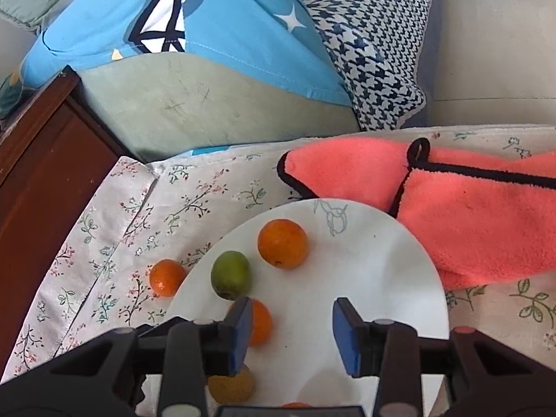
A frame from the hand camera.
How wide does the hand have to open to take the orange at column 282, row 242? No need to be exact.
~33 millimeters
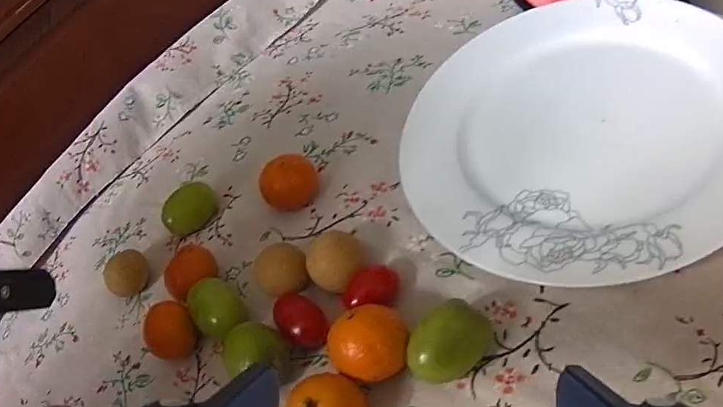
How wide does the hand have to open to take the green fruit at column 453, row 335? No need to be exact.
~34 millimeters
